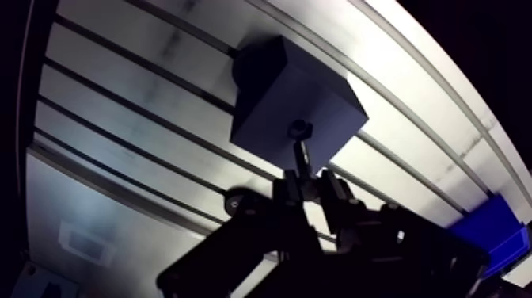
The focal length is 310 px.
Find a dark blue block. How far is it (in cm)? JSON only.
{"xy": [294, 103], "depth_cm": 20.4}
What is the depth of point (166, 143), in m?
0.314
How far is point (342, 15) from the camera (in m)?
0.230
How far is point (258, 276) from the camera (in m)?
0.457
